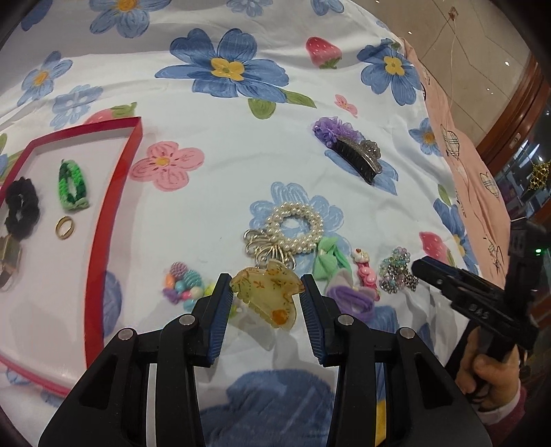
the red-rimmed tray camera depth	15.3 cm.
the spot at pixel (x=327, y=115) / the spot at pixel (x=375, y=105) distance	24.5 cm.
the spot at pixel (x=210, y=246) distance from lens	17.3 cm.
range to the purple scrunchie at (x=331, y=130)	31.7 cm.
